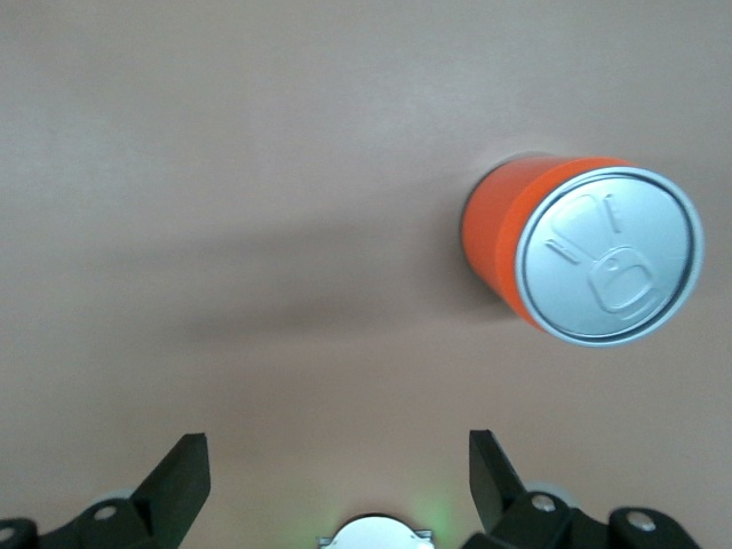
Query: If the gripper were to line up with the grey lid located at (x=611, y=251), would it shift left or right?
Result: right
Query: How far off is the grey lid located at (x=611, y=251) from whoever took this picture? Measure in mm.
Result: 388
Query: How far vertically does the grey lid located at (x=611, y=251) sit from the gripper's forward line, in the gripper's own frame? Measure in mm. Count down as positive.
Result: -56
